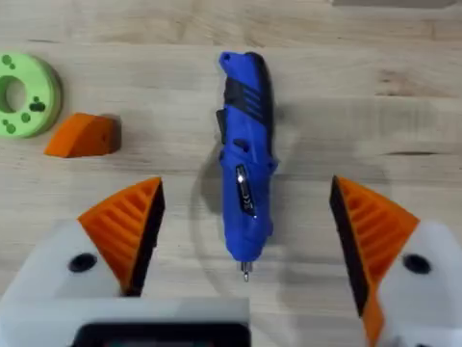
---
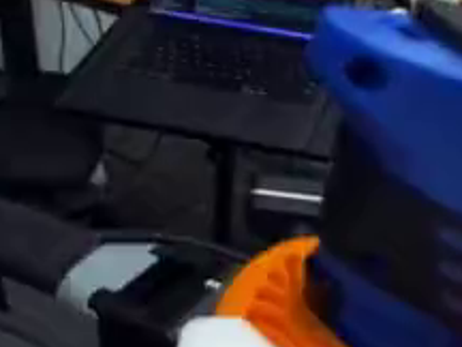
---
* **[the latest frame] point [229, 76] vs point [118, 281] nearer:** point [118, 281]
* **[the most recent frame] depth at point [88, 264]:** 41.5 centimetres
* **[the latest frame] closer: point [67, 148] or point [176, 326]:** point [176, 326]
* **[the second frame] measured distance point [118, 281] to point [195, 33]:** 77.8 centimetres
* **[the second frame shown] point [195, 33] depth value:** 114.1 centimetres
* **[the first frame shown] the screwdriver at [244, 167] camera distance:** 33.2 centimetres
